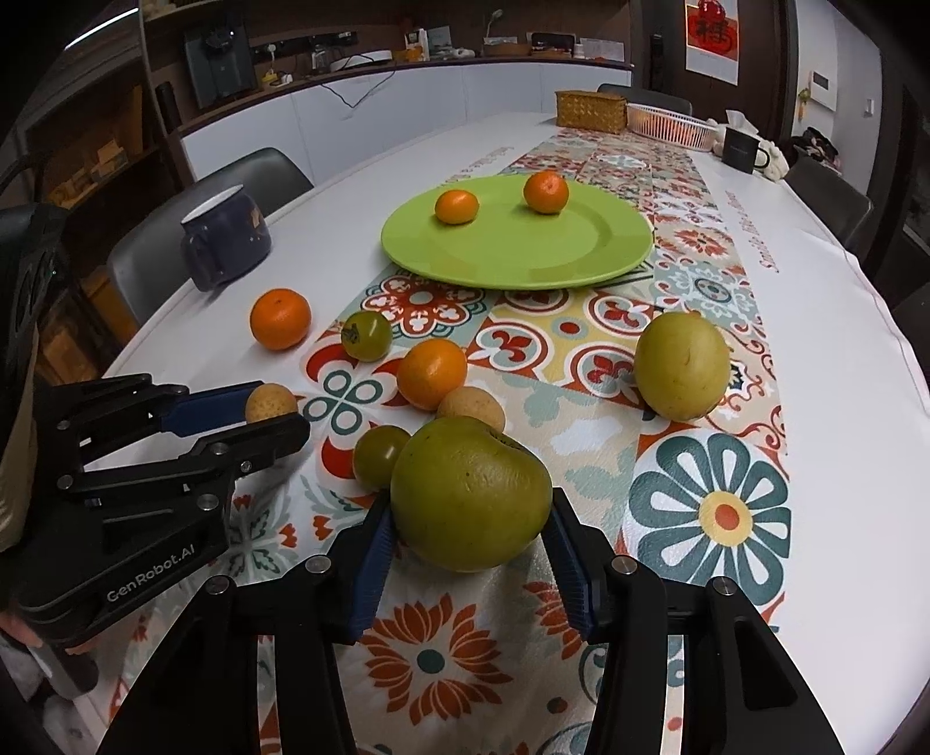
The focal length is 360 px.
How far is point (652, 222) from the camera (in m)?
0.29
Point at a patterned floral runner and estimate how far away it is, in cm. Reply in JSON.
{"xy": [466, 664], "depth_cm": 10.3}
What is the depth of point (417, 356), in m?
0.16
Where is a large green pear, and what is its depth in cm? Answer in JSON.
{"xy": [469, 493], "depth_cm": 8.8}
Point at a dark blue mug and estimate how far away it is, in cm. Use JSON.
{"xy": [227, 240], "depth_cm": 26.2}
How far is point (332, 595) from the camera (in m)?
0.07
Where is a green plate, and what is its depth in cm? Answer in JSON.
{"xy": [511, 247], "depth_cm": 25.4}
